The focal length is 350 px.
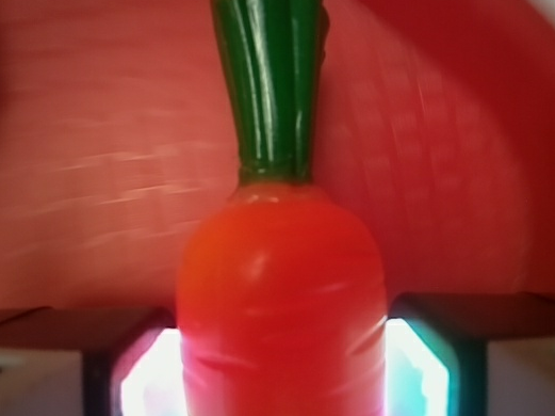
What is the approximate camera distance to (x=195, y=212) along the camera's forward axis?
0.080 metres

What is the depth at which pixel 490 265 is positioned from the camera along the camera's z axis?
89 mm

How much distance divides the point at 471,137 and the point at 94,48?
0.096 metres

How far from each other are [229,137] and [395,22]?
0.052 m

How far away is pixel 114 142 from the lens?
7.7 centimetres

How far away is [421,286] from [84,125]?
88 mm

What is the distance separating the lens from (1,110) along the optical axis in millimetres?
76

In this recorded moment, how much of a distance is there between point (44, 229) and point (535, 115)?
124mm

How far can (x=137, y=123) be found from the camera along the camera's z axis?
0.256ft

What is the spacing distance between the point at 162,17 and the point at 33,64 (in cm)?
3.2

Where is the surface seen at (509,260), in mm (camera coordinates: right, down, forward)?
(60, 14, 89)

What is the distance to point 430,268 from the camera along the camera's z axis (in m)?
0.087

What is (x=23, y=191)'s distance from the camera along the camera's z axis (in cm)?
7.5

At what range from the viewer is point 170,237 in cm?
7.9

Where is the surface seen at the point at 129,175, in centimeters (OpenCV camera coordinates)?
(-3.3, -0.7, 7.7)

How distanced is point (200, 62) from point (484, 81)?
0.237 ft

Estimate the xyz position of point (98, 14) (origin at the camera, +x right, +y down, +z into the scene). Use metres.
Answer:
(-0.042, -0.046, 0.078)

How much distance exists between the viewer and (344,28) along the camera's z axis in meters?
0.088
